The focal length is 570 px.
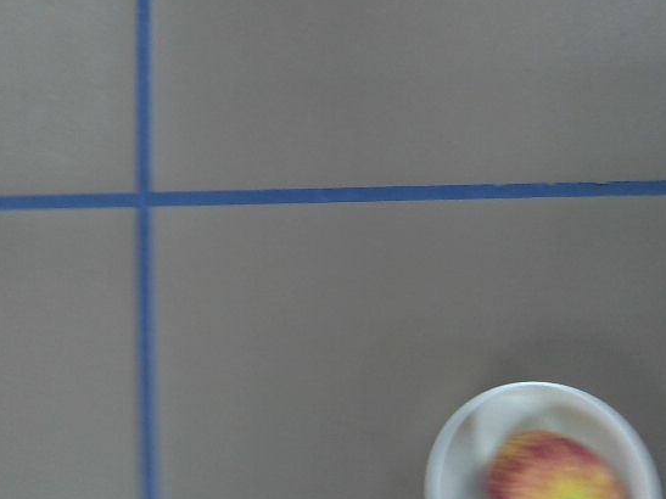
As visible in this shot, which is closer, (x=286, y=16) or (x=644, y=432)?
(x=644, y=432)

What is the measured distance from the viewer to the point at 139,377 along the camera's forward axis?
0.35 metres

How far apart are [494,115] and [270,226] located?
16.0 centimetres

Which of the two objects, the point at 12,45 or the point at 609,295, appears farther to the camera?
the point at 12,45

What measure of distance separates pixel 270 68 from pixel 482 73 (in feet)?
0.45

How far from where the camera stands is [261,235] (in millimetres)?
360

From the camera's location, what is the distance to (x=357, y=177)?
14.31 inches

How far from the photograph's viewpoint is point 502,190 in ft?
1.18

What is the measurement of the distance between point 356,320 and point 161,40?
22.4 cm

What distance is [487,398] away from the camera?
1.107 feet

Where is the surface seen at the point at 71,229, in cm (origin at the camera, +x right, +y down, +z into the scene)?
(-16.8, -1.3, 36.3)

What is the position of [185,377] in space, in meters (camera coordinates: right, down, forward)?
(-0.092, 0.080, 0.351)

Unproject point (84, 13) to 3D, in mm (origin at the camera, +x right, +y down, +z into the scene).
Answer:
(-166, -158, 380)

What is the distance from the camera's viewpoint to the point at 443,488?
13.19 inches

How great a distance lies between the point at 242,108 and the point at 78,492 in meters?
0.26

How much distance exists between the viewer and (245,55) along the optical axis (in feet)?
1.23

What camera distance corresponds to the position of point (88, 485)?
345 millimetres

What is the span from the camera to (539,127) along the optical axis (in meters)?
0.36

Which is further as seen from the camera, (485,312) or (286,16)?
(286,16)

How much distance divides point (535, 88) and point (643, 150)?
78 mm

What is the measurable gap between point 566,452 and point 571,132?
0.20 metres
